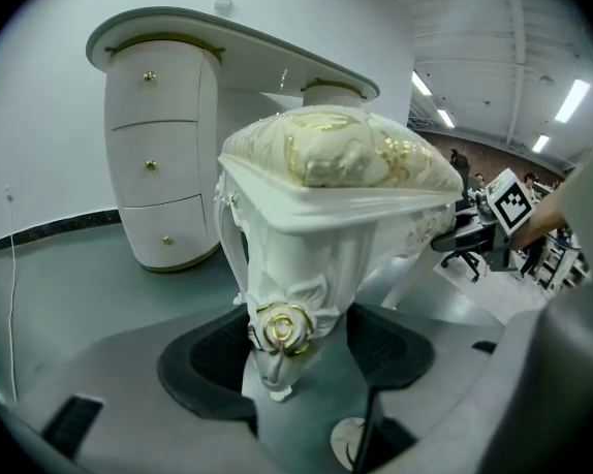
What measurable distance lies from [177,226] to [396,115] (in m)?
2.042

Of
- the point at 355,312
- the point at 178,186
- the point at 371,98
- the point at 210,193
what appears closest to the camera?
the point at 355,312

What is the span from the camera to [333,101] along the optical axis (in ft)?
1.683

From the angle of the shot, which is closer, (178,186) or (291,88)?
(178,186)

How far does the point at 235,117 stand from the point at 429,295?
4.289 ft

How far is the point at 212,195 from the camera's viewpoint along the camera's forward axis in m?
0.519

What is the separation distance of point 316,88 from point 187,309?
956mm

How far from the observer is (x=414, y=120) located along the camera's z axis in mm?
3869

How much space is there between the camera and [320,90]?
1.648 ft

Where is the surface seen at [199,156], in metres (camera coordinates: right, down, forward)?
(-0.299, -0.245, 0.401)

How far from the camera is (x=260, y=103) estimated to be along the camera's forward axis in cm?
73.6

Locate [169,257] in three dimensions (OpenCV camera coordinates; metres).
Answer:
(-0.422, 0.073, 0.440)

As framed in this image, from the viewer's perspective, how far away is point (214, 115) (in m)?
0.419

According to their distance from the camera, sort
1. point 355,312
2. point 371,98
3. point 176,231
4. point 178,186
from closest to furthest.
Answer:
point 355,312 < point 178,186 < point 176,231 < point 371,98

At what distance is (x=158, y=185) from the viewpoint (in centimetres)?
33.0

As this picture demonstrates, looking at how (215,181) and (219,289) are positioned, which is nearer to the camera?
(219,289)

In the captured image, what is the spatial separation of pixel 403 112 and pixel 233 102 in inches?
68.80

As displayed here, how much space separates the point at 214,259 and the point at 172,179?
0.337 metres

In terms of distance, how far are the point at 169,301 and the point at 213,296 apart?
0.142 metres

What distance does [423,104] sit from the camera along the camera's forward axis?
8.534 feet

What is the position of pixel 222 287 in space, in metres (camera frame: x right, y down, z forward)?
(-0.241, 0.167, 0.475)

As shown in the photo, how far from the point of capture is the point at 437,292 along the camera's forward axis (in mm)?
511

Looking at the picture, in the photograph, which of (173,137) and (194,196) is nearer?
(173,137)
